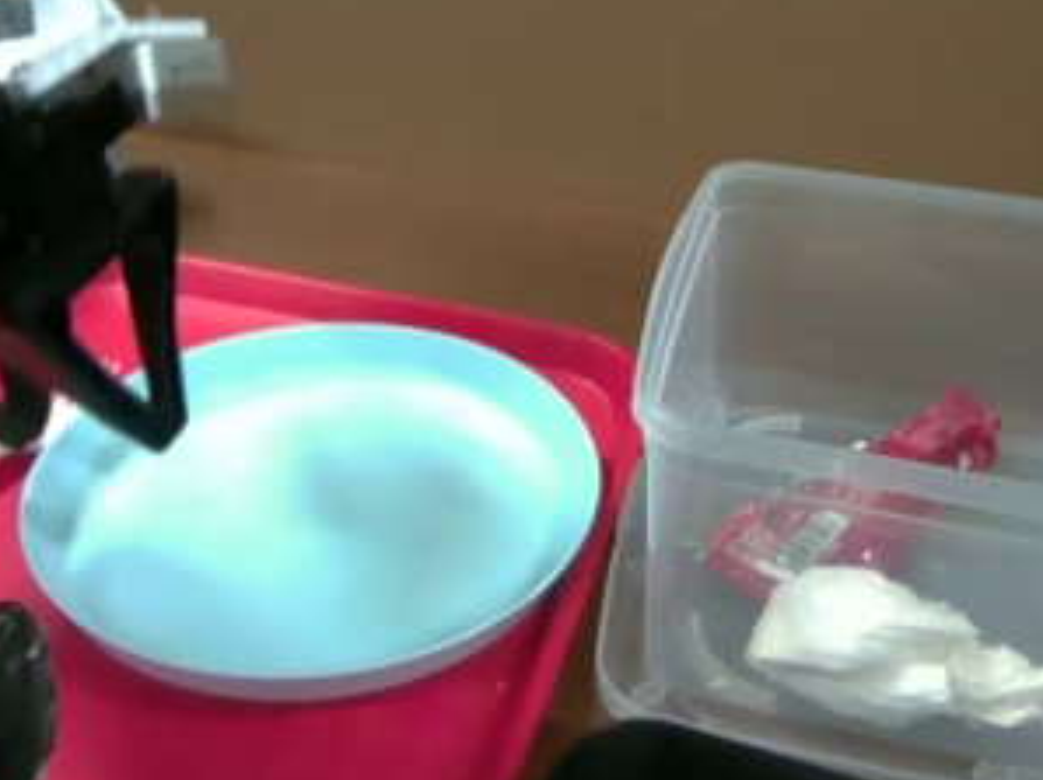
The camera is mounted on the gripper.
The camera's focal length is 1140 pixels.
The maximum extent of the white tissue seen at x=869, y=648 is roughly 0.071 meters.
The camera is separated from the white tissue seen at x=869, y=648 by 0.295 meters.
